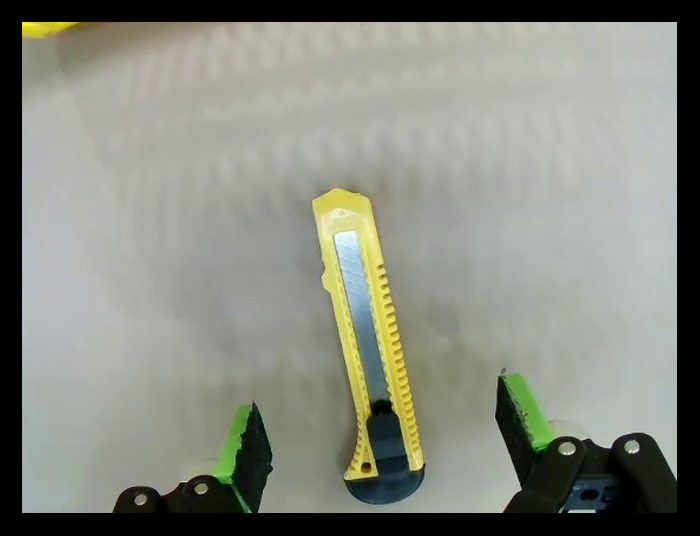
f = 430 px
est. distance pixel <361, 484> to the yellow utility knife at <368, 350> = 2.6 inches
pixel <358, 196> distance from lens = 6.3 inches
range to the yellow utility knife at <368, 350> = 6.6 inches
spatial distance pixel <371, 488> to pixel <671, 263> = 7.0 inches
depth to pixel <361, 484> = 7.0 inches
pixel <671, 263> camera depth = 6.4 inches
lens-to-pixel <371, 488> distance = 7.0 inches
